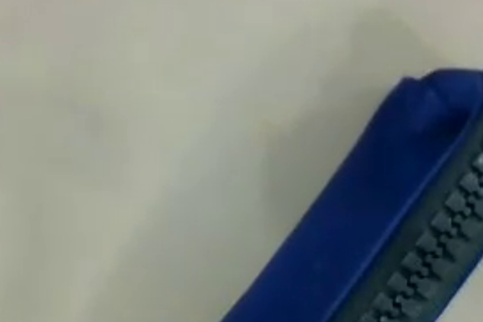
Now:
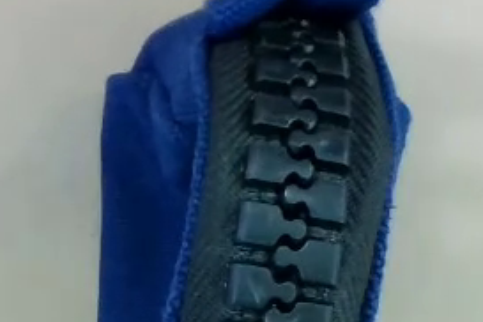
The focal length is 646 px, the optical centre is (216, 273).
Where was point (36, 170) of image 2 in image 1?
[316, 121]
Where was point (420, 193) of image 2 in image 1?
out of view
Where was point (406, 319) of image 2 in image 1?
out of view
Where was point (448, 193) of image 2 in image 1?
out of view
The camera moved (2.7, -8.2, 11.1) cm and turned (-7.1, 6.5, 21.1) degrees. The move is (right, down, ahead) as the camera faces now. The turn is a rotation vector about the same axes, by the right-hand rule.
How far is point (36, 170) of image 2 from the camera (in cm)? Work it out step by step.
Match in image 1: (316, 121)
Lens distortion: too large to triangulate
Estimated depth ~ 16.3 cm
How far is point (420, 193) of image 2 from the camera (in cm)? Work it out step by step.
Match in image 1: out of view, so can't triangulate
Estimated depth ~ 16.8 cm
